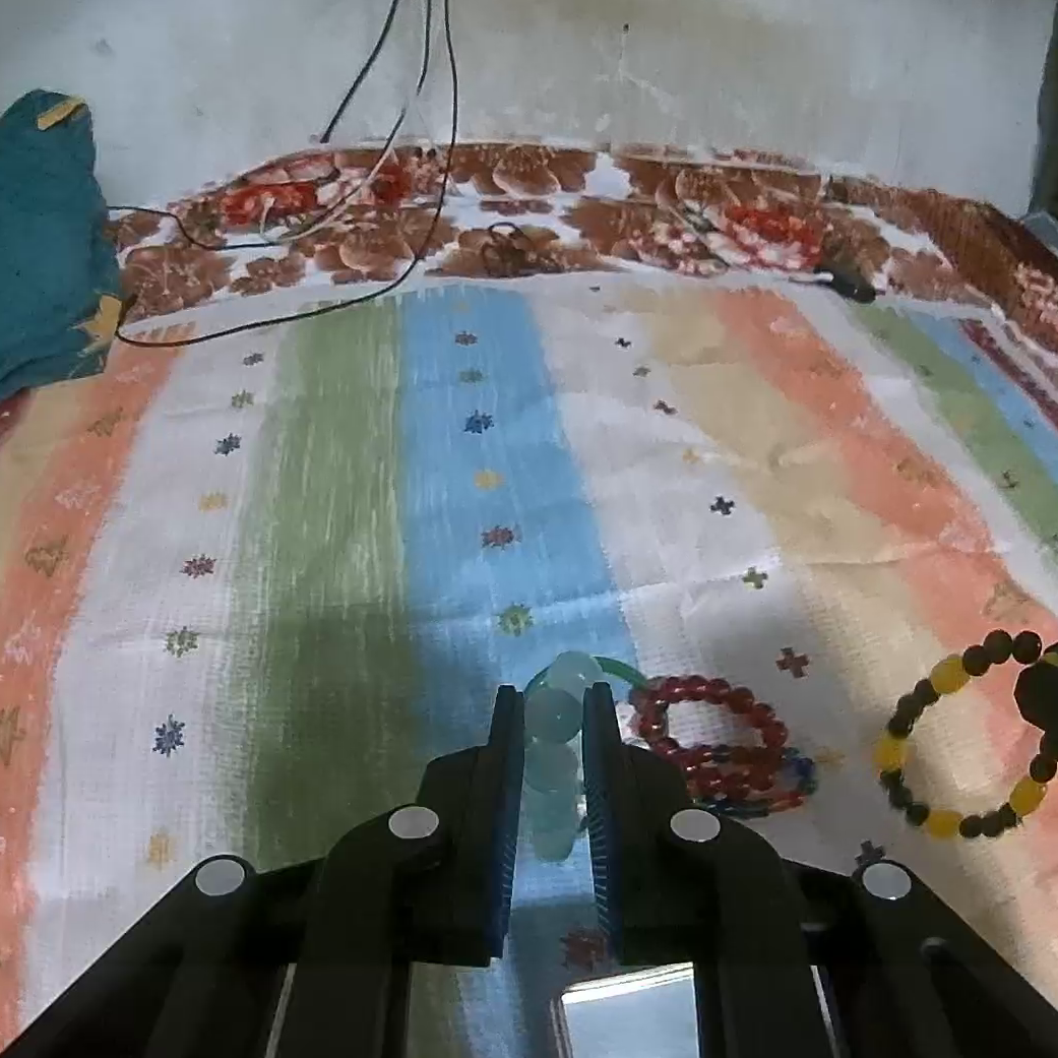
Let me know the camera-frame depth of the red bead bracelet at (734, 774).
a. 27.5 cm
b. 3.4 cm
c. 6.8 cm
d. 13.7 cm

a

